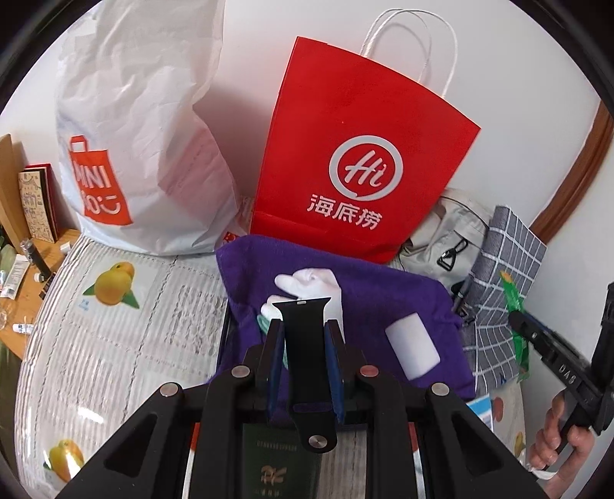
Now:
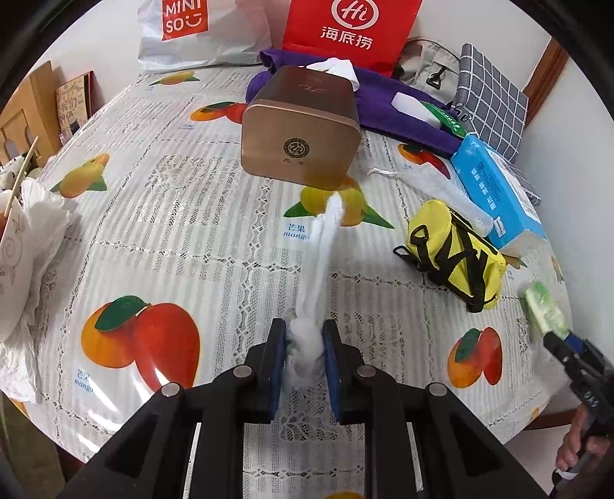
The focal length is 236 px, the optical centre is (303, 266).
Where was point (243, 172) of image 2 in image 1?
out of view
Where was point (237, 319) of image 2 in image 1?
out of view
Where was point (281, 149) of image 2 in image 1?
out of view
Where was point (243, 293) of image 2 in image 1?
out of view
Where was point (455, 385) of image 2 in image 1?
out of view
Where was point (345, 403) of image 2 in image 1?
on the gripper
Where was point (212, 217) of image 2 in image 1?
out of view
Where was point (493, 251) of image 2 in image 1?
out of view
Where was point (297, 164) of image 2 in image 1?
out of view
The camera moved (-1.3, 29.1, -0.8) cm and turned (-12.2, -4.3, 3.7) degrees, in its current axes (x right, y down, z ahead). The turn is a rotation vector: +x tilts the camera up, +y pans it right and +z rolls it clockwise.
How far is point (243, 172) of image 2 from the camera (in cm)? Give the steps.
In image 1: out of view, so can't triangulate
Estimated depth ~ 17.3 cm
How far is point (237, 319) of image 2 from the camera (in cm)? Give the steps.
In image 1: out of view, so can't triangulate
Estimated depth ~ 12.3 cm
